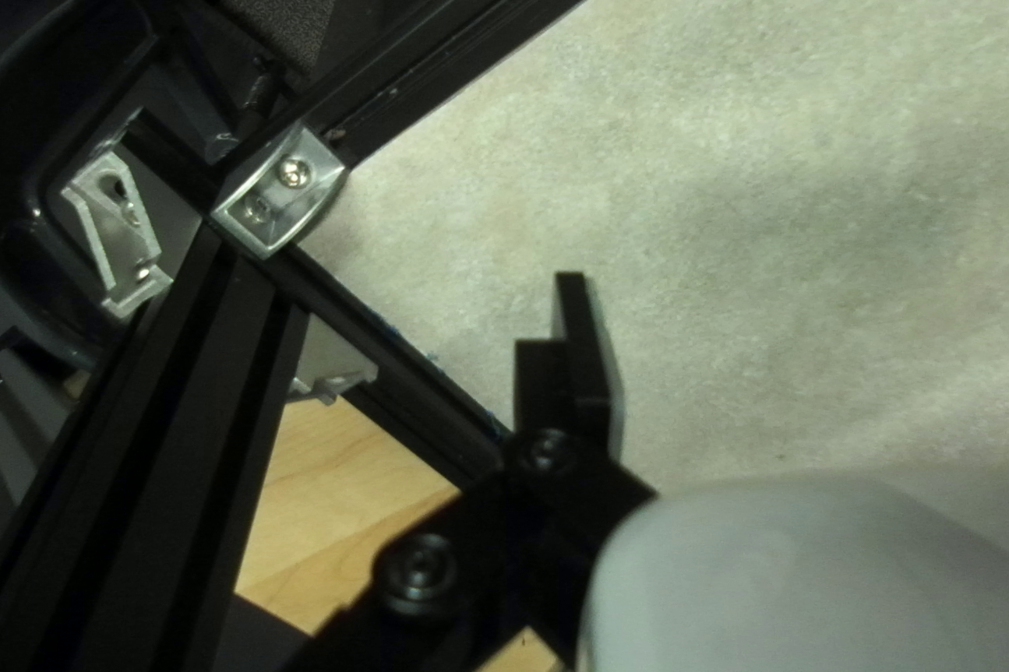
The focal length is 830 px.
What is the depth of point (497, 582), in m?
0.097
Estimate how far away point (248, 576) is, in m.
0.355
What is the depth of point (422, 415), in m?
0.266
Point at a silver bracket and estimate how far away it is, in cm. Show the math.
Position in the image: (280, 185)
Edge pixels: (232, 235), (325, 145)
Size in the image = √((325 - 232)² + (235 - 145)²) = 129 px
True size ≈ 3.5 cm
Depth = focal length · true size / size in the image = 830 · 3.5 / 129 = 22.5 cm
